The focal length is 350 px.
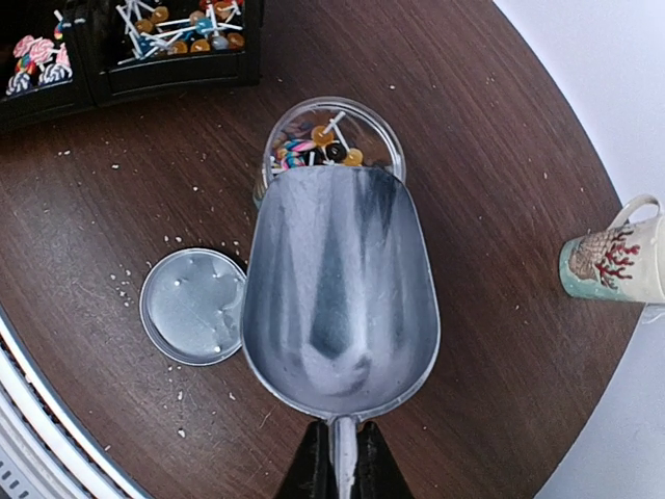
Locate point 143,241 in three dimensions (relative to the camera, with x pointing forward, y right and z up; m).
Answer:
(0.243, -0.149, 0.004)

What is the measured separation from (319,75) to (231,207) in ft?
0.495

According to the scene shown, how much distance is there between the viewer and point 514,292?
0.347 metres

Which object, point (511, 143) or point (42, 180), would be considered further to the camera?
point (511, 143)

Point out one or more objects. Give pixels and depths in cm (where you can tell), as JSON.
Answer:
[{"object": "metal scoop", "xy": [338, 292], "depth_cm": 10.7}, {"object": "table", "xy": [499, 344], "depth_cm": 33.4}, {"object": "clear jar", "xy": [395, 140]}]

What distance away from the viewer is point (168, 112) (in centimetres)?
25.8

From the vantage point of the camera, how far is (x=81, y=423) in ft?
0.679

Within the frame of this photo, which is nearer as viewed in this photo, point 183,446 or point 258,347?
point 258,347

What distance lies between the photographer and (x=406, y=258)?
11.6 cm

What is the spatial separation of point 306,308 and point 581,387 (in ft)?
1.541

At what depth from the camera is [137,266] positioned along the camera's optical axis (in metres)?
0.240

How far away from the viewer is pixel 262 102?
0.934 ft

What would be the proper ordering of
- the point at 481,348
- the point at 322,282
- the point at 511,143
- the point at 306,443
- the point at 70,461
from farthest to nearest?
the point at 511,143 → the point at 481,348 → the point at 70,461 → the point at 322,282 → the point at 306,443

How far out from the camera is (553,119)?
41.1 centimetres

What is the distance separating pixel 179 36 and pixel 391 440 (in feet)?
1.239

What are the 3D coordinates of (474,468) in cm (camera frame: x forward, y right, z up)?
(31.0, 14.8, -24.0)

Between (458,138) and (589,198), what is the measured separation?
252 millimetres

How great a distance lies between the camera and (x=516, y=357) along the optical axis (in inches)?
13.40
